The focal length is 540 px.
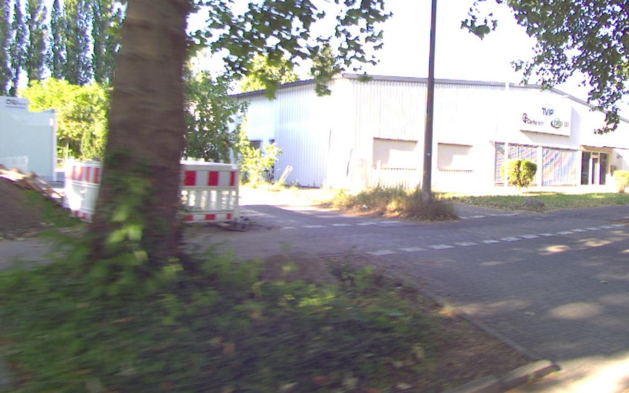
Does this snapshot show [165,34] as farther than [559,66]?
No

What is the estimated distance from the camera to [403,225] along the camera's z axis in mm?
11962

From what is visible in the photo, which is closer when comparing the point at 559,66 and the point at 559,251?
the point at 559,251

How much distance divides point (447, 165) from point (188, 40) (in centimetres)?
2455

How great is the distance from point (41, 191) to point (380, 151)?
70.8 feet

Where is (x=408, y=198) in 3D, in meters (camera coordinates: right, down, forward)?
(2.37, 0.05, 13.58)

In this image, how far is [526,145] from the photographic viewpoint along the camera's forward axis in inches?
1254

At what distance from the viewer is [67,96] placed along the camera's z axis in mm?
36882

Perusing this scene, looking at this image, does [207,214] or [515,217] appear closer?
[207,214]

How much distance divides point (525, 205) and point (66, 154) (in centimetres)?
3152

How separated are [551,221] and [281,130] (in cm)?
1579

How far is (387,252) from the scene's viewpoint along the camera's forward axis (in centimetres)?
850

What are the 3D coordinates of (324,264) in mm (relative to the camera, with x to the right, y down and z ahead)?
(150, 876, 7330)

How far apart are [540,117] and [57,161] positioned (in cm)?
3169

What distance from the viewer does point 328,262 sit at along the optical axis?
731 cm

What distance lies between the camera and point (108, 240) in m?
3.46

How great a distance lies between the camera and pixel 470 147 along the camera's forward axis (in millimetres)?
28635

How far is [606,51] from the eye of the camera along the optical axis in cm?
1854

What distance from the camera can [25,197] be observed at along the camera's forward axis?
3393 millimetres

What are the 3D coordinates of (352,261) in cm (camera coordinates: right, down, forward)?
(54, 87, 754)

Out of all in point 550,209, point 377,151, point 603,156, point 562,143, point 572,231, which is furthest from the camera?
point 603,156

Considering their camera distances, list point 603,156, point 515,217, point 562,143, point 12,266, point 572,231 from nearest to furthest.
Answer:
point 12,266
point 572,231
point 515,217
point 562,143
point 603,156

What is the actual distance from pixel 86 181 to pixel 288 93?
53.4ft
